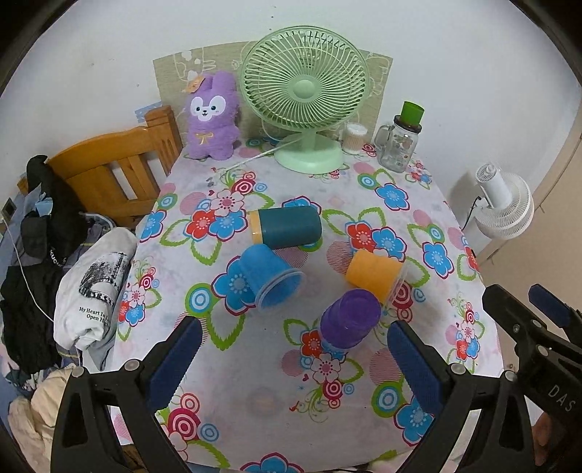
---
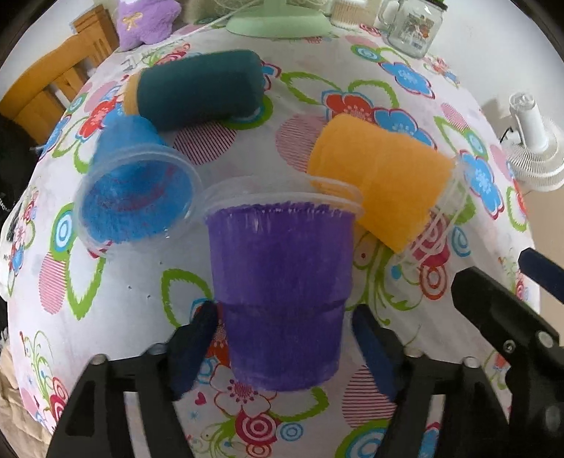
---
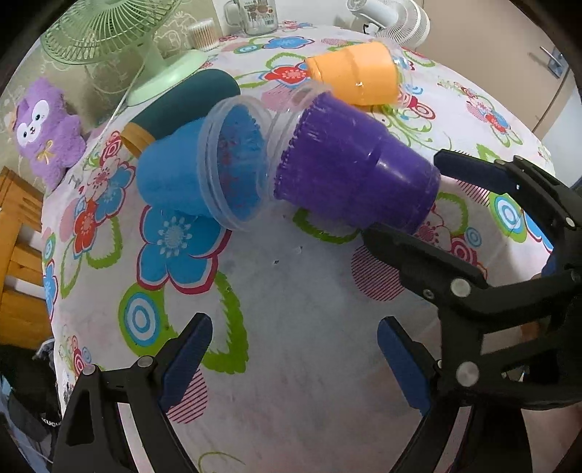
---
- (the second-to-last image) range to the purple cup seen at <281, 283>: 8.0 cm
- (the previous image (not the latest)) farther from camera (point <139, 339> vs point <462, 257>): point <462, 257>
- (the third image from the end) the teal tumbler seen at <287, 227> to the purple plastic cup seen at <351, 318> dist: 17.0 cm
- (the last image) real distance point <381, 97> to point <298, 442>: 26.6 cm
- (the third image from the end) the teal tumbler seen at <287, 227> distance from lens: 34.2 cm
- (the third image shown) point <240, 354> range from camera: 12.2 cm
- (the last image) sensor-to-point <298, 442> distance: 10.0 cm
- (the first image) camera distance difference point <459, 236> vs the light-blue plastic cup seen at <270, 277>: 14.6 cm
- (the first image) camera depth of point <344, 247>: 38.7 cm
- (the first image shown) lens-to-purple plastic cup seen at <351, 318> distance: 23.9 cm
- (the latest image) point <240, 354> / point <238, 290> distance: 3.9 cm
